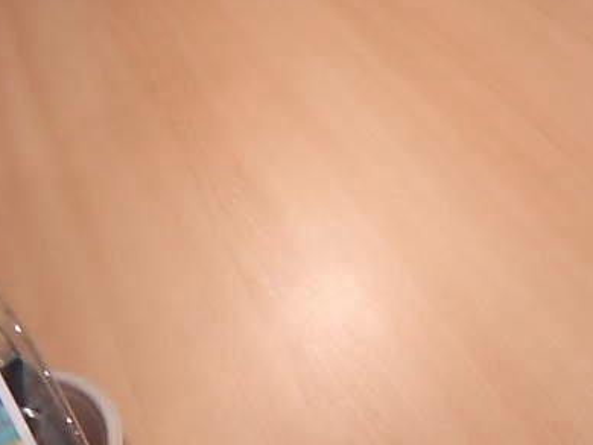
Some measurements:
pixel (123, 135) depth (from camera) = 47.8 cm
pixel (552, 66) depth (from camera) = 51.3 cm
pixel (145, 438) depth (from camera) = 31.9 cm
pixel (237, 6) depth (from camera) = 59.8 cm
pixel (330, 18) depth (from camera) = 57.7 cm
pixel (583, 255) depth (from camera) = 38.3 cm
